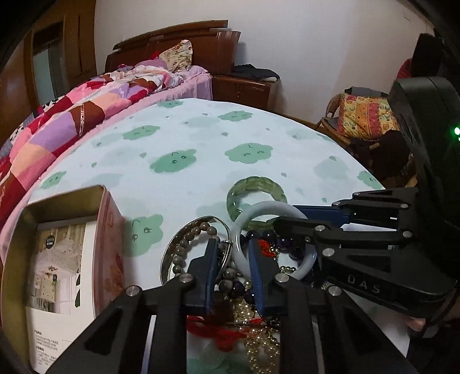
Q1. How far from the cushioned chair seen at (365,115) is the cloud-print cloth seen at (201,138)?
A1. Roughly 102.0 centimetres

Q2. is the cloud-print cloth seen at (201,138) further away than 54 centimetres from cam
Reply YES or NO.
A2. NO

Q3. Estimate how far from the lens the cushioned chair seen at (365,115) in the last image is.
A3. Roughly 72.4 centimetres

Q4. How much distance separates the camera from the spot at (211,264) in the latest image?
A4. Roughly 9.1 centimetres

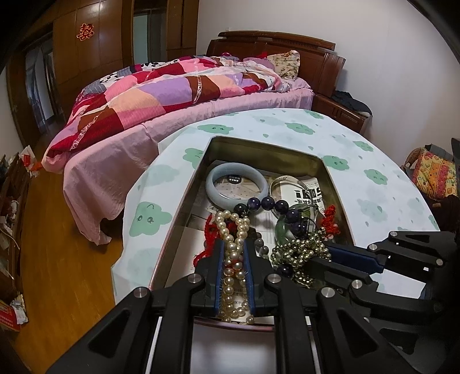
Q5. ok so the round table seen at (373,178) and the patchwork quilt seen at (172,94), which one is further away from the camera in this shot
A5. The patchwork quilt

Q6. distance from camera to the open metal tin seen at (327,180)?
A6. Roughly 18.7 centimetres

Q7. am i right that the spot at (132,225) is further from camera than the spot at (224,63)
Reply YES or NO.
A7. NO

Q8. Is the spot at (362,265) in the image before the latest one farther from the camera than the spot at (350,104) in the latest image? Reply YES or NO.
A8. NO

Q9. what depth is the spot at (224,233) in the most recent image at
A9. Roughly 12.2 centimetres

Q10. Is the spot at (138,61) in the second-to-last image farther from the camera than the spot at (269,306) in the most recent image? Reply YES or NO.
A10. YES

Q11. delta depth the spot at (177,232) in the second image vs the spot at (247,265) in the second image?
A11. Roughly 4.3 centimetres

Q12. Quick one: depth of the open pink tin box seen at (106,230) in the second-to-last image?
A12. Roughly 11.5 centimetres

